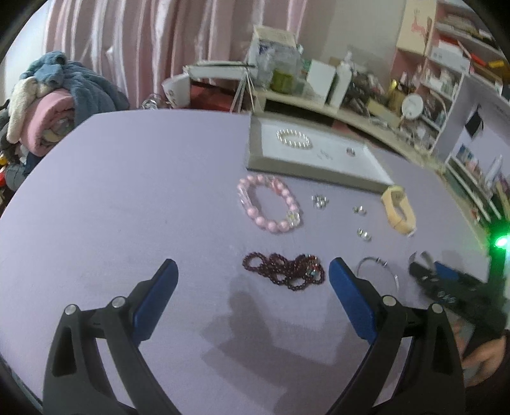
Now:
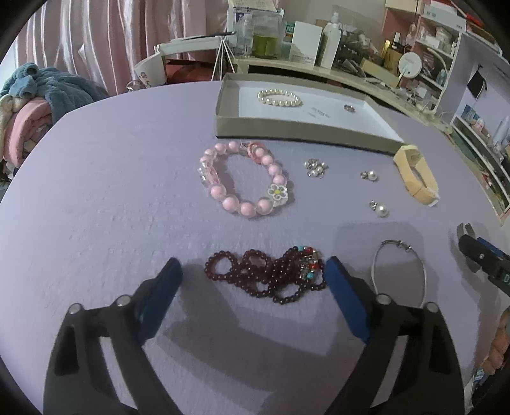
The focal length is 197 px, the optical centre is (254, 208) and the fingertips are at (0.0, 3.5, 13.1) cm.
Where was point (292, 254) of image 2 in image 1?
[301, 258]
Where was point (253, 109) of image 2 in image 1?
[274, 147]
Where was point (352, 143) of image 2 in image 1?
[349, 183]
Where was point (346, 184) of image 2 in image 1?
[341, 216]
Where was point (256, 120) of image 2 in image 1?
[278, 161]
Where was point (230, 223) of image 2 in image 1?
[259, 235]
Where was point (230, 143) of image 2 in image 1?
[259, 177]
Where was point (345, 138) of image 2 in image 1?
[344, 179]
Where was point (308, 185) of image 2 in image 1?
[313, 214]
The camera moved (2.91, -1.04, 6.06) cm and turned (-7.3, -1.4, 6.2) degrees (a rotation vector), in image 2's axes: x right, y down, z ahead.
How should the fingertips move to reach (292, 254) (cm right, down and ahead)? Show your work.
Match in image 1: (301, 258)
Lens distortion: small
Corrected for the turn = (301, 258) rotated by (7.3, 1.4, -6.2) degrees = (309, 227)
Parallax in y = 227 - 254 = -27 px
Pixels from centre = 227 - 208 = 19 px
Depth = (focal length * move down - pixels from centre * move ahead) / parallax = (197 * (-1.04) - 19 * 6.06) / (-27) = (-204.88 - 115.14) / (-27) = -320.02 / (-27) = 11.9 cm
Right of the camera ~ 2.4 cm
Down from the camera ~ 2.9 cm
From the fingertips = (right, down, depth) - fingertips = (2.4, 2.9, 11.9) - (0.0, 3.5, 13.1) = (2.4, -0.6, -1.2) cm
If I closed now, would that point be between the fingertips? maybe
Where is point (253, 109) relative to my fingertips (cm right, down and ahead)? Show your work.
Match in image 1: (274, 147)
Lens distortion: small
Corrected for the turn = (274, 147) rotated by (7.3, 1.4, -6.2) degrees = (272, 116)
Parallax in x = 272 - 253 = 19 px
Pixels from centre = 272 - 254 = 18 px
Depth = (focal length * move right - pixels from centre * move ahead) / parallax = (197 * 2.91 - 18 * 6.06) / 19 = (573.27 - 109.08) / 19 = 464.19 / 19 = 24.4 cm
Right of the camera ~ -0.1 cm
Down from the camera ~ -13.6 cm
From the fingertips = (right, down, depth) - fingertips = (-0.1, -13.6, 24.4) - (0.0, 3.5, 13.1) = (-0.1, -17.1, 11.3) cm
If I closed now, would that point be between the fingertips? no
